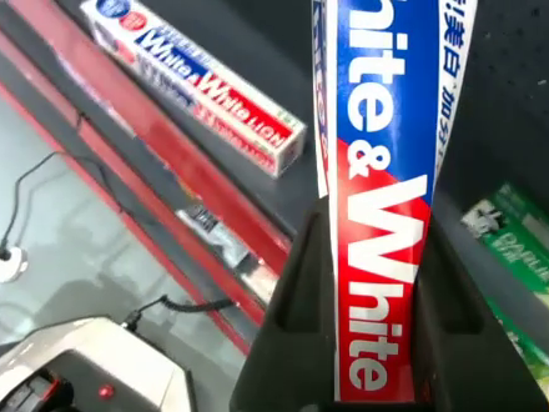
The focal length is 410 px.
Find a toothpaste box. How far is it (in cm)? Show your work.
Location: (140, 39)
Opposite edges: (174, 101), (209, 55)
Span in the image = sqrt((209 - 174)^2 + (101 - 55)^2) = 58 px
Actual span ≈ 5.1 cm
Depth = focal length * actual span / span in the image = 410 * 5.1 / 58 = 36.1 cm
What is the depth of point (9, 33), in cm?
80.3
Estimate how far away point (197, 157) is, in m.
0.359
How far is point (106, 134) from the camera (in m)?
0.780
